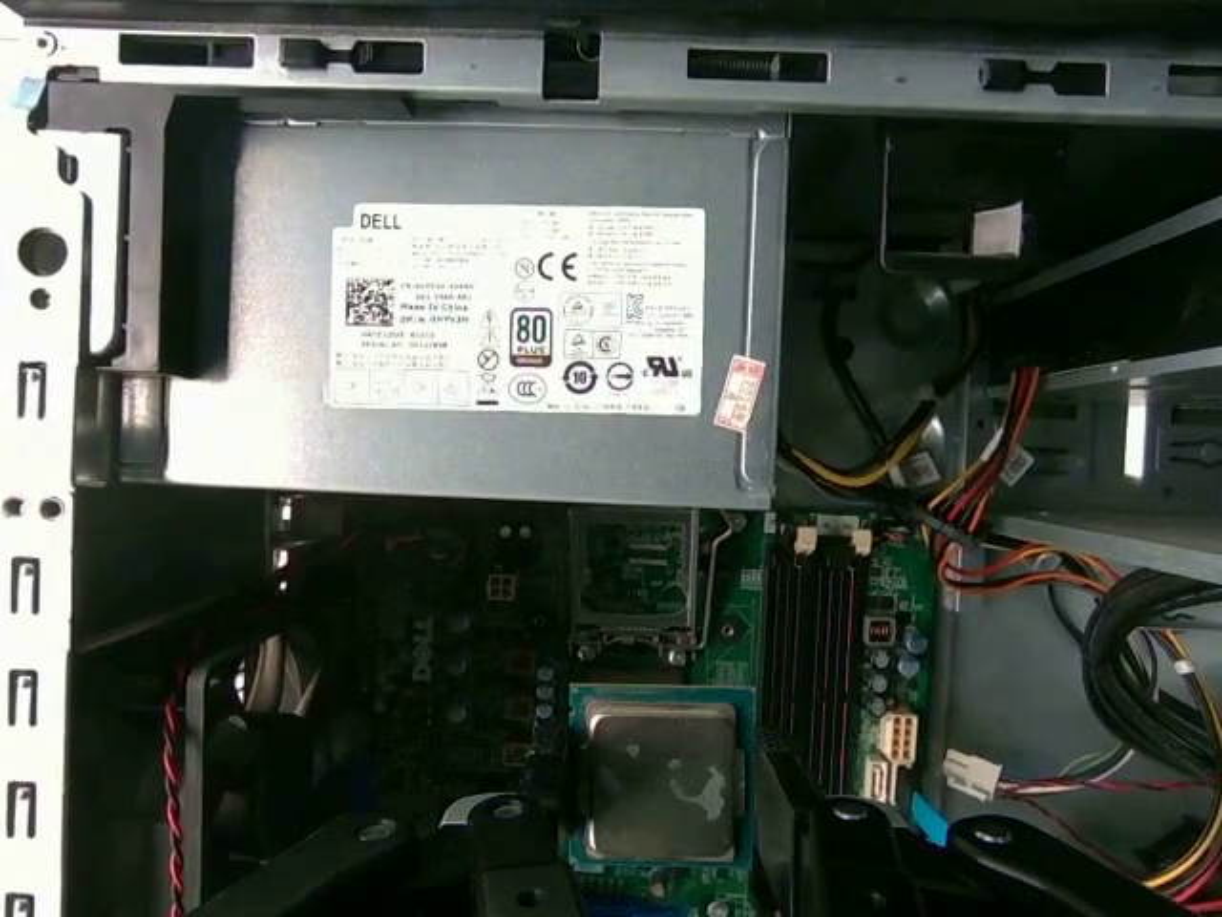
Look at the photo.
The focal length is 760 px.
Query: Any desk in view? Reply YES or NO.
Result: NO
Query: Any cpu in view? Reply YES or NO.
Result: YES
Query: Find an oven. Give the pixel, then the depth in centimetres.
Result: I can't answer that: there isn't an oven in the photo.
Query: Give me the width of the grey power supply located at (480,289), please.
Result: My estimate is 7.9 cm.
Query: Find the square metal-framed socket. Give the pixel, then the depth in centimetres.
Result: (634,572), 29.7 cm
